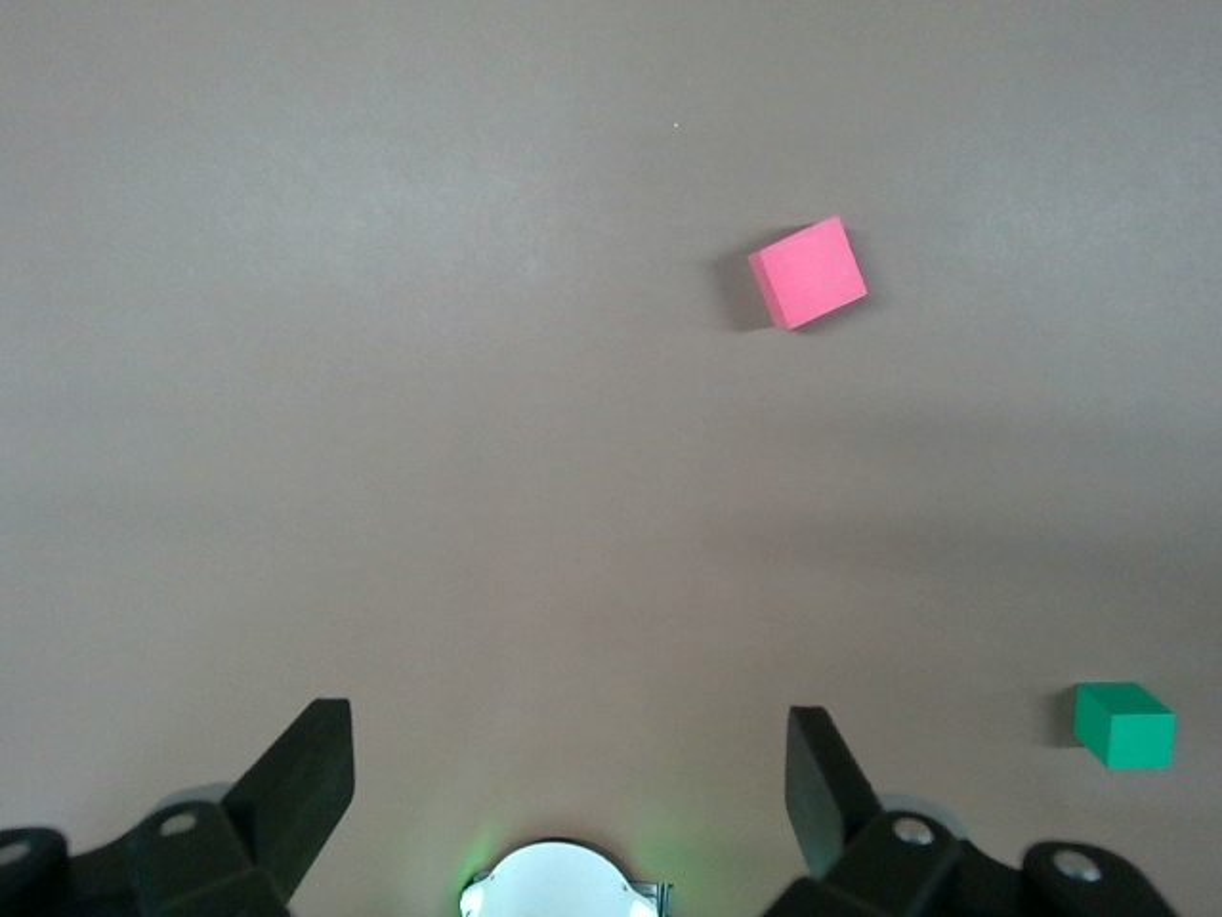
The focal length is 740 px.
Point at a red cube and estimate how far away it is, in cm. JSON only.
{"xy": [810, 276], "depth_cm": 51.5}
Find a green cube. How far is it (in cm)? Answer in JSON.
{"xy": [1121, 726], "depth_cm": 58.8}
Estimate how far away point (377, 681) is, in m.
0.670
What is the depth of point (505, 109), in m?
0.558
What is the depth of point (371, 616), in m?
0.657
